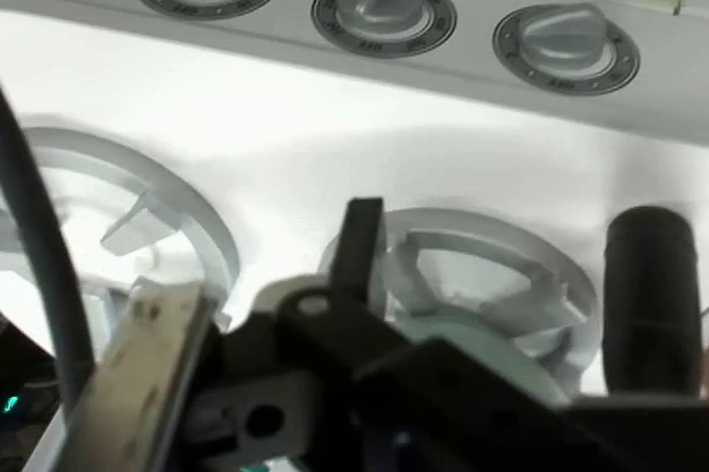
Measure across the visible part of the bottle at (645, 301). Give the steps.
True span ≈ 3.4 cm
Opposite edges: (603, 301), (699, 301)
Apparent span = 699 - 603 = 96 px
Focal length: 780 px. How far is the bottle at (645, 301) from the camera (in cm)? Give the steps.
Distance from the camera = focal length × true span / apparent span = 780 × 3.4 / 96 = 27.6 cm
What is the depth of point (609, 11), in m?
0.34
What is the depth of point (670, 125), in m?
0.28
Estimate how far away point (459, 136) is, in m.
0.29
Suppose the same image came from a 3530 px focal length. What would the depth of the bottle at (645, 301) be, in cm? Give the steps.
Distance from the camera = focal length × true span / apparent span = 3530 × 3.4 / 96 = 125.0 cm
